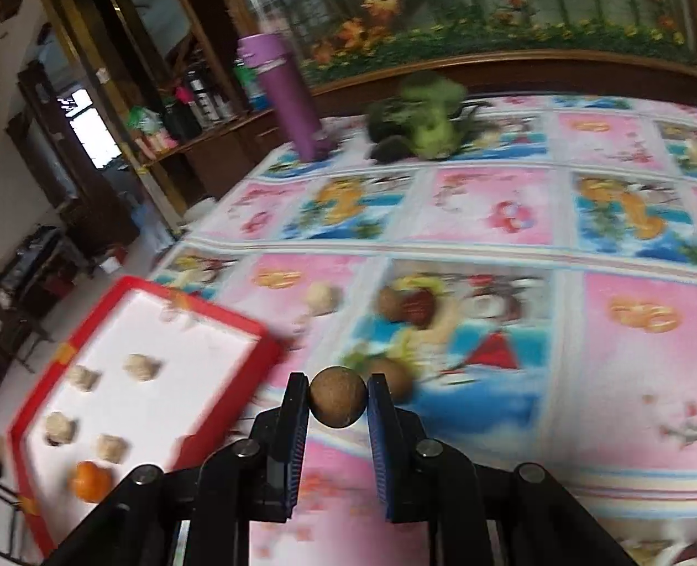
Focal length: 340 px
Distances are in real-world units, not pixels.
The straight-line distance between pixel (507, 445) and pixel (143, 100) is 2.301 metres.
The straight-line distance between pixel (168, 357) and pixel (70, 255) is 3.788 metres.
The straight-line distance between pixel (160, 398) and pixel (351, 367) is 0.154 metres.
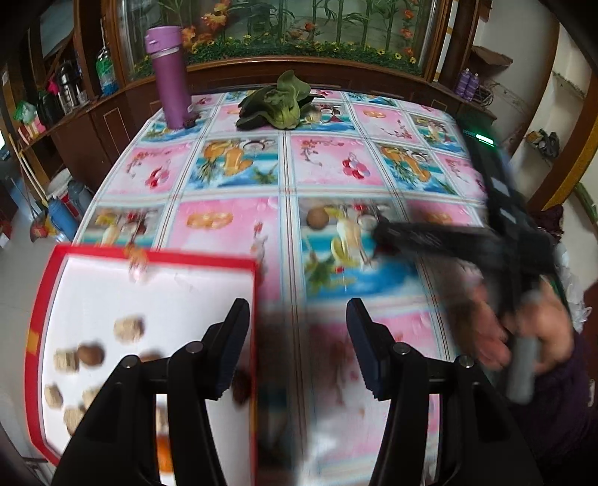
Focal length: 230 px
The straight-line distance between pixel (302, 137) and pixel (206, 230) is 0.221 metres.
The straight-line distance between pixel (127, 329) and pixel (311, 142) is 0.345 metres.
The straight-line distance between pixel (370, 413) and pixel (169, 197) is 0.317 metres.
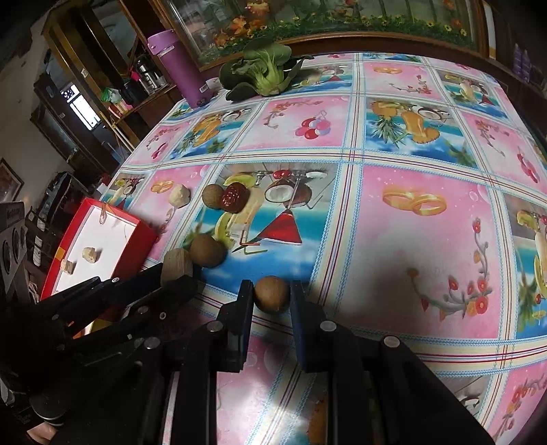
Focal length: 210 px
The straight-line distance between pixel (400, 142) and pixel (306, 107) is 0.134 metres.
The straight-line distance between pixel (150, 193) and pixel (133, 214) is 0.038 metres.
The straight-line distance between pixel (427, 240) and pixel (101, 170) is 4.014 metres.
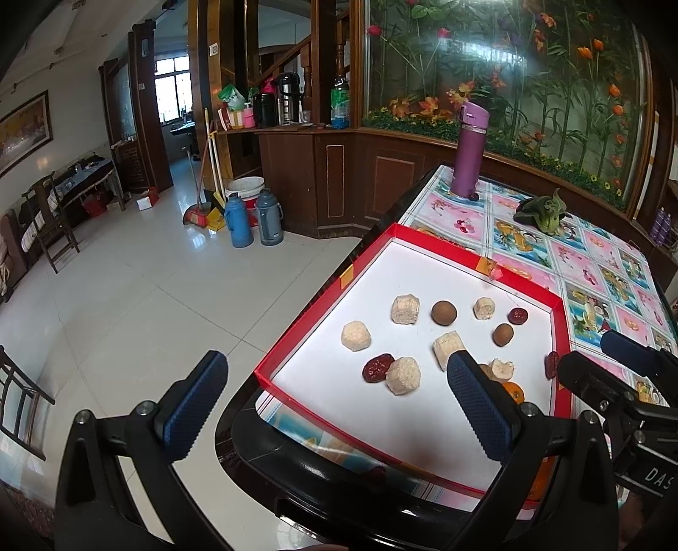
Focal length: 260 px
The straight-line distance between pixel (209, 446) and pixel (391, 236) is 0.963 metres.
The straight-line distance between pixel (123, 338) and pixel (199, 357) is 0.564 metres.
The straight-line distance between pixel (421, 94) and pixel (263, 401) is 1.480 metres.
